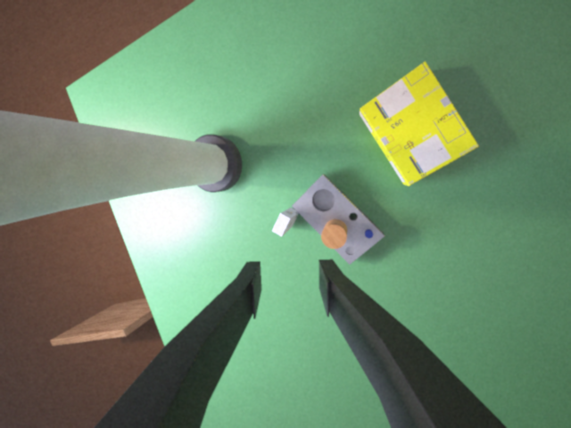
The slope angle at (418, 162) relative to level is 0°.
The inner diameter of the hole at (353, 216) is 0.011 m.
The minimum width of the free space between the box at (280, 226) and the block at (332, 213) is 0.004 m.
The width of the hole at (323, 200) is 0.031 m.
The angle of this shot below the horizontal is 71°.
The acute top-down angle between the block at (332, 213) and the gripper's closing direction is 45°.
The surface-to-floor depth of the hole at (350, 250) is 0.003 m.
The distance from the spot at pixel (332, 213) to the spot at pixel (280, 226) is 0.074 m.
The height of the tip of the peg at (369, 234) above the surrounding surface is 0.010 m.
